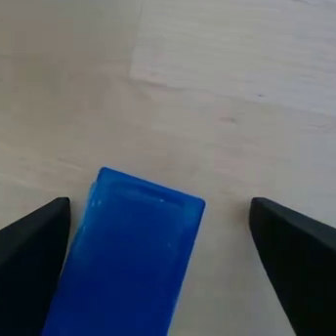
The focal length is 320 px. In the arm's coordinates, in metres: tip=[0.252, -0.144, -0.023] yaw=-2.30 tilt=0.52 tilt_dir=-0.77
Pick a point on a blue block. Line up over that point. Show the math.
Blue block: pixel (128, 253)
Where the gripper would land: (165, 212)
Gap right in the image ≈ -0.013 m
Gap up in the image ≈ -0.011 m
Image right, in the arm's axes = (cos(yaw), sin(yaw)) = (cos(-2.30), sin(-2.30)) = (-0.666, -0.746)
Image up, in the arm's axes = (-sin(yaw), cos(yaw)) = (0.746, -0.666)
Move = gap right · image right + gap up · image up = -0.013 · (-0.666, -0.746) + (-0.011) · (0.746, -0.666) = (0.000, 0.017) m
Goal = tip + move = (0.252, -0.144) + (0.000, 0.017) = (0.252, -0.127) m
Distance to move = √(0.000² + 0.017²) = 0.017 m
Already lined up (within 0.02 m)? 0.017 < 0.02, so yes
